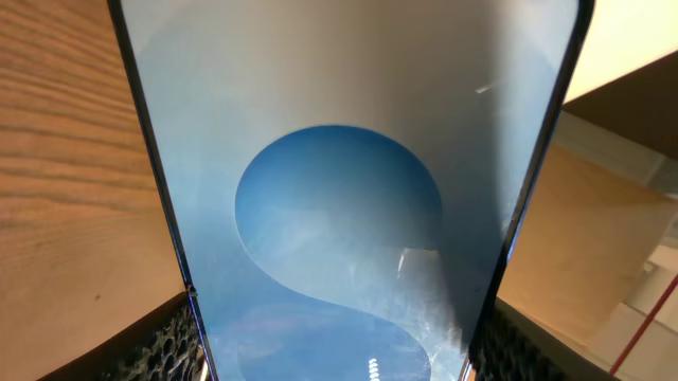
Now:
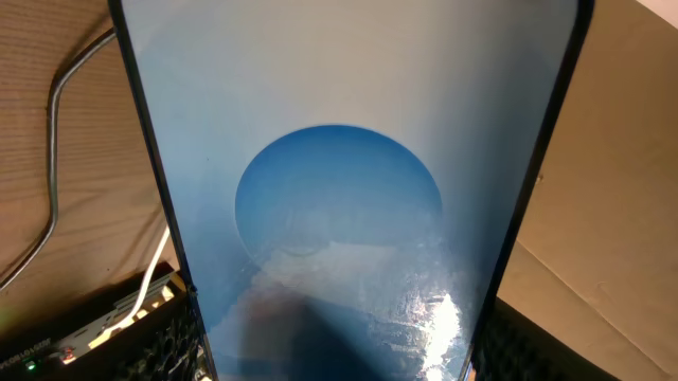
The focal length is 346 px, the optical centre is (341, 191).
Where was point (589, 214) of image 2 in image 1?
hidden
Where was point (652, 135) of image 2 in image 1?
hidden
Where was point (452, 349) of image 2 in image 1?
moved
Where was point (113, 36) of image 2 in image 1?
hidden
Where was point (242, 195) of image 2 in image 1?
moved
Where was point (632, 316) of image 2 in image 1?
[547, 308]
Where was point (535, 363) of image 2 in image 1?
on the gripper
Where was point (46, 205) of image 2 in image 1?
hidden
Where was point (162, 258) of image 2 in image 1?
hidden
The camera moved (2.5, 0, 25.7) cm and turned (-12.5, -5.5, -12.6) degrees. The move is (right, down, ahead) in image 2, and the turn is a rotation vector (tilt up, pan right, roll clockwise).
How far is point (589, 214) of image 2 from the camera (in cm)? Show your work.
Same point in image 1: hidden, so can't triangulate
Estimated depth ≈ 61.2 cm
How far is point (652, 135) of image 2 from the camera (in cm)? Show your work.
Same point in image 1: hidden, so can't triangulate
Estimated depth ≈ 55.9 cm
